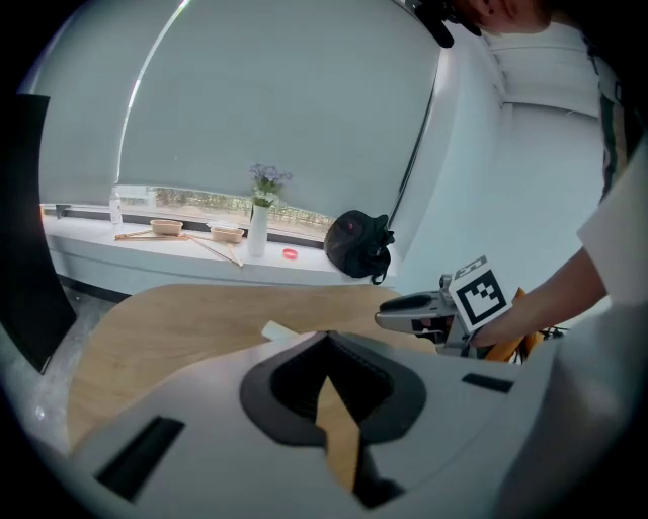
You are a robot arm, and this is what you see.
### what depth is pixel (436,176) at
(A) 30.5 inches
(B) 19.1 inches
(A) 30.5 inches

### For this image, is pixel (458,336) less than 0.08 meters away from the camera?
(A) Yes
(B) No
(B) No

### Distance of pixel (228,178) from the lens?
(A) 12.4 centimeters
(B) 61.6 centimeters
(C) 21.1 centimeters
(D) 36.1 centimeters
(B) 61.6 centimeters

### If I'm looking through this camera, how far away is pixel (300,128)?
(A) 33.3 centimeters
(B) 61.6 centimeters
(B) 61.6 centimeters

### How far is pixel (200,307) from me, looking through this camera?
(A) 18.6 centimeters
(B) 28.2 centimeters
(B) 28.2 centimeters

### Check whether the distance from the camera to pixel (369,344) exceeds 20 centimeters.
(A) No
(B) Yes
(A) No

